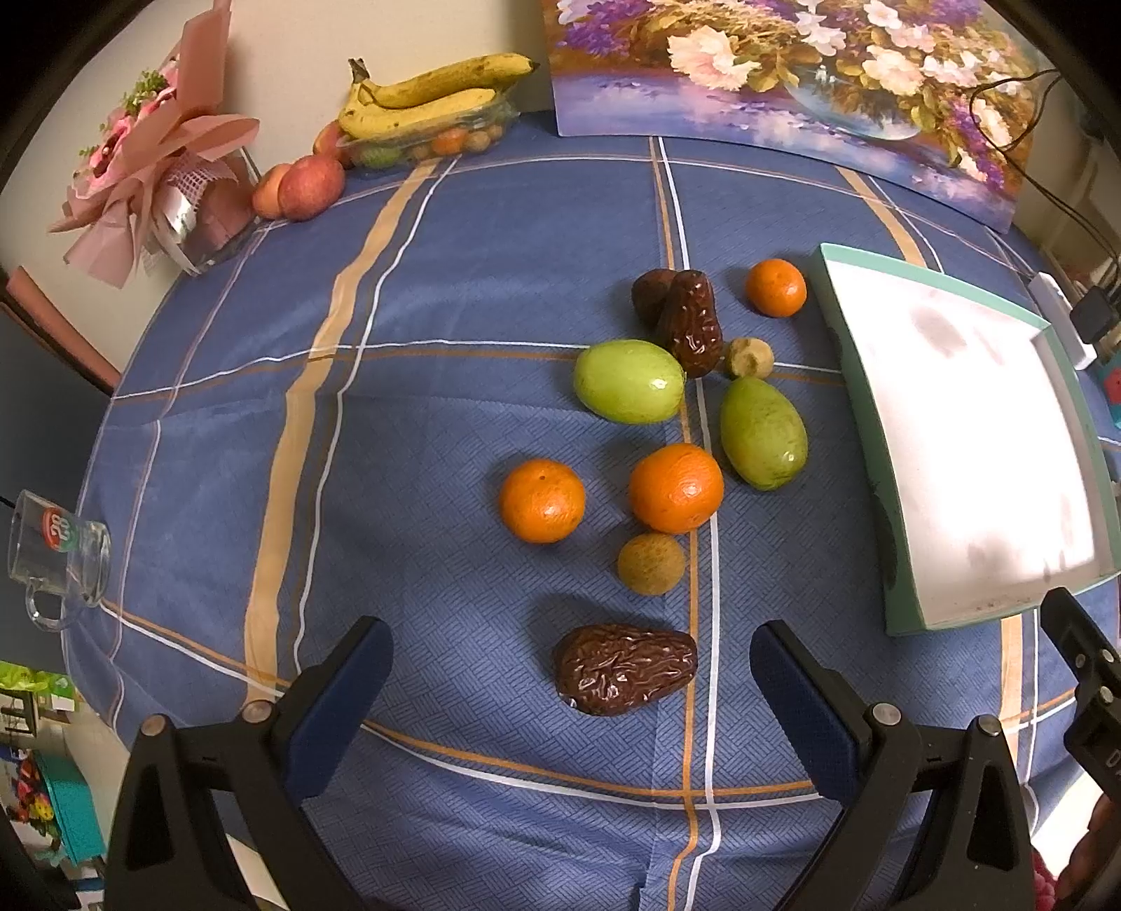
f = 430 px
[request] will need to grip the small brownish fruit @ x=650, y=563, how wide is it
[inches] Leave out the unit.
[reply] 1.0
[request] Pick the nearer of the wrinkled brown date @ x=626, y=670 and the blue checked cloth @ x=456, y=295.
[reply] wrinkled brown date
